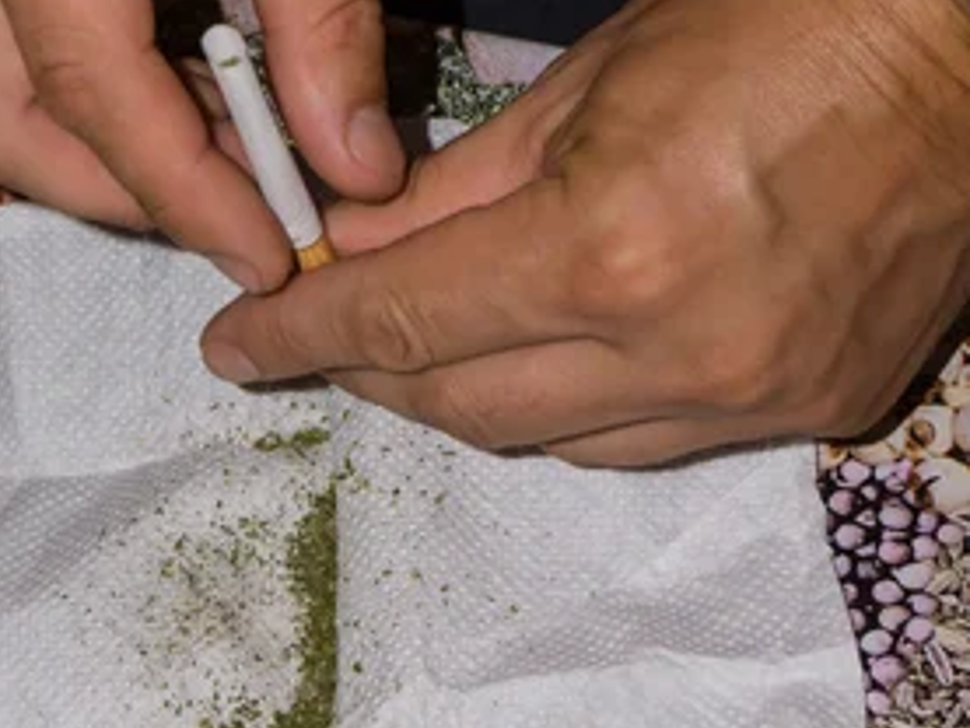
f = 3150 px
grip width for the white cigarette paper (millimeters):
8
